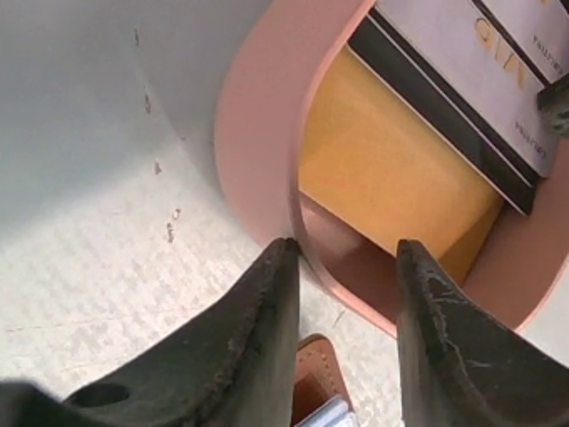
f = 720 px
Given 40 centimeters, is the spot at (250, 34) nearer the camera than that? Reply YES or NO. YES
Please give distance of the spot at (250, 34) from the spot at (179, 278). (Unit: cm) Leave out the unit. 6.2
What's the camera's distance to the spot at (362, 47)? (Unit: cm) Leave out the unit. 16.3
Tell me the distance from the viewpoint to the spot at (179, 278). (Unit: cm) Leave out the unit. 18.2
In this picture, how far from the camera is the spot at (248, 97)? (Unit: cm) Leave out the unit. 15.4
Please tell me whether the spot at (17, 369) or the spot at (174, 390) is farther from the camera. spot at (17, 369)
